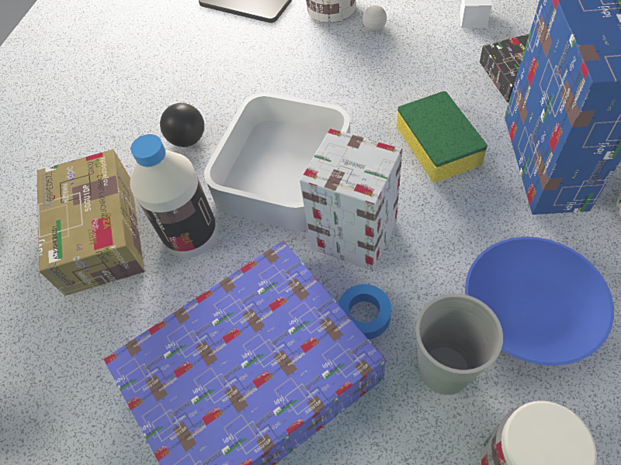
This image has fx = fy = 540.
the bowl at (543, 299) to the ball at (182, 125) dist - 18 in
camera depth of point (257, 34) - 33 in
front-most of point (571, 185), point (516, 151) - point (571, 185)
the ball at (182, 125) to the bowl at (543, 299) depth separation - 5 in
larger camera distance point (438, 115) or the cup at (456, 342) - point (438, 115)
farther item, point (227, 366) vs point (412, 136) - point (412, 136)
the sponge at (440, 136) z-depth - 25 in
